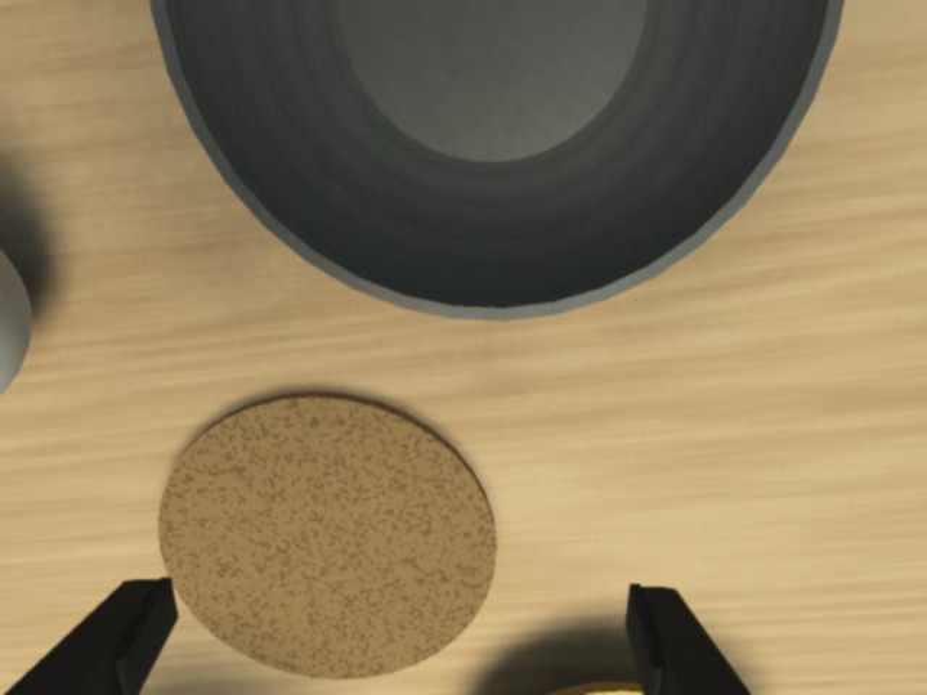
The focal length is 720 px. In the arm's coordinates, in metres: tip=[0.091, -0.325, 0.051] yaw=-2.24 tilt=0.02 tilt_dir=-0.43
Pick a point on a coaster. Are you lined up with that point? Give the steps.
Coaster: at (328, 536)
Going straight down, the gripper lands at: (427, 417)
Offset right in the image ~ -0.032 m
Offset up in the image ~ -0.039 m
Image right, in the arm's axes = (cos(yaw), sin(yaw)) = (cos(-2.24), sin(-2.24)) = (-0.620, -0.784)
Image up, in the arm's axes = (-sin(yaw), cos(yaw)) = (0.784, -0.620)
Move = offset right * image right + offset up * image up = -0.032 * (-0.620, -0.784) + (-0.039) * (0.784, -0.620) = (-0.011, 0.049) m
Target = tip + move = (0.091, -0.325) + (-0.011, 0.049) = (0.080, -0.276) m
Length of the move = sqrt((-0.011)**2 + 0.049**2) = 0.050 m
Lined up (within 0.02 m)? 0.050 >= 0.02, so no
